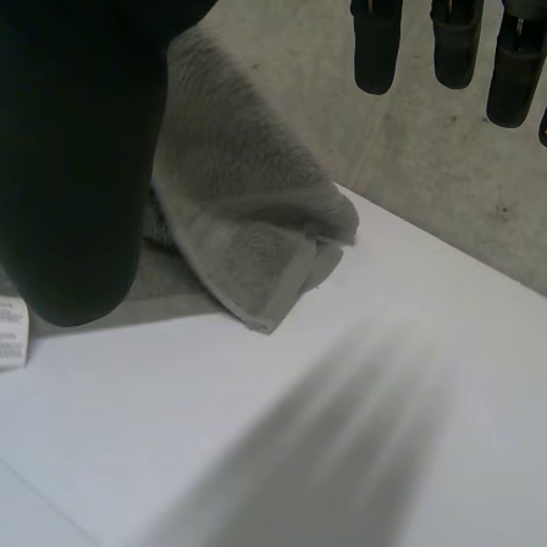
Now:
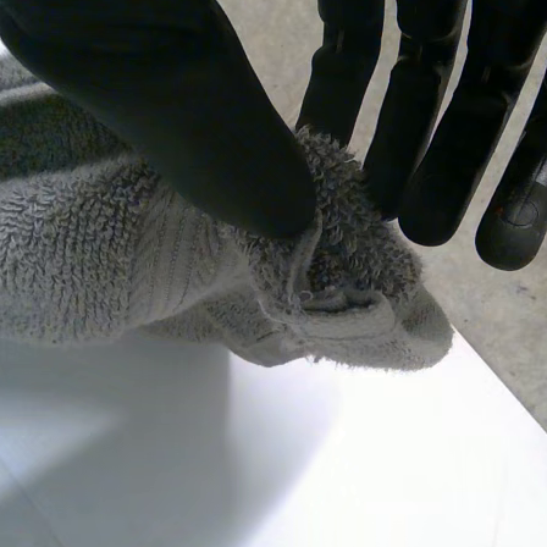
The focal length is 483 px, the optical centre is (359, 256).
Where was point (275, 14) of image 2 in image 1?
[306, 82]
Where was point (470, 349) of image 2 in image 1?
out of view
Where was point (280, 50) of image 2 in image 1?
[323, 115]
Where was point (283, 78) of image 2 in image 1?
[336, 141]
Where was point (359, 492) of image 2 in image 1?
out of view
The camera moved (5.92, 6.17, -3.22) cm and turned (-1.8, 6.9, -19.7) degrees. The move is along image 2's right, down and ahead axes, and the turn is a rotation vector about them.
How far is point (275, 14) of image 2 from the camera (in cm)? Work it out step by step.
Match in image 1: (306, 82)
Lens distortion: small
Without the rotation = (306, 82) rotated by (1.8, -6.9, 19.7) degrees = (313, 45)
Disparity in x = 313 - 275 = 38 px
Pixels from centre = 313 - 359 = -46 px
Depth = (focal length * move right - pixels from centre * move ahead) / disparity = (483 * 5.92 - (-46) * (-3.22)) / 38 = (2859.36 - 148.12) / 38 = 2711.24 / 38 = 71.3 cm
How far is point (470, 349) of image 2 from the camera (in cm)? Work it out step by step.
Match in image 1: out of view, so can't triangulate
Estimated depth ~ 66.7 cm
